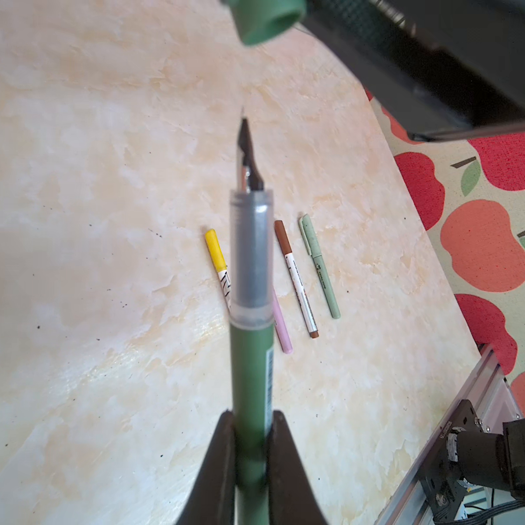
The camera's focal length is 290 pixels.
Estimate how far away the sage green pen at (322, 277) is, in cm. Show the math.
True span ≈ 13.5 cm
Edge pixels: (303, 216), (335, 318)
Span in pixels = √((335 - 303)² + (318 - 216)²) = 107 px
Distance = focal length × true span / span in pixels = 290 × 13.5 / 107 = 36.6 cm
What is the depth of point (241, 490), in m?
0.083
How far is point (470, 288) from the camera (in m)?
0.657
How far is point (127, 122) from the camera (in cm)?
30.5
